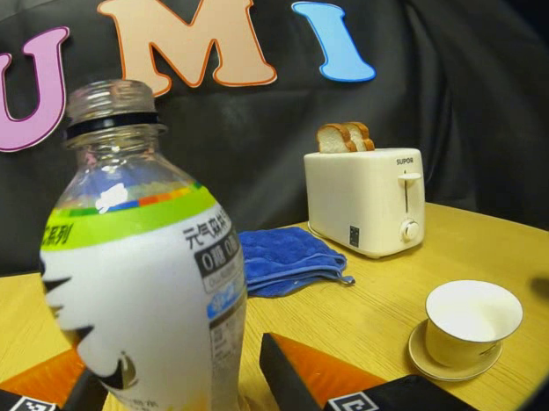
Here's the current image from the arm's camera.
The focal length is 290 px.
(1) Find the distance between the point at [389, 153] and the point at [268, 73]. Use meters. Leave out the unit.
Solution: 0.382
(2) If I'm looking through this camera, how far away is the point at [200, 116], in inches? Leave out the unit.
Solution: 21.3
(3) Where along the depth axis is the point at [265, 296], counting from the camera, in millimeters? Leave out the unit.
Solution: 301
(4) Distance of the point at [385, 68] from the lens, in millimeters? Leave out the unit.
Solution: 693
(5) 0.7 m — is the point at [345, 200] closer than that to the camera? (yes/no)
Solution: Yes
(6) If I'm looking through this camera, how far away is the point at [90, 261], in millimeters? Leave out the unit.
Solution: 53
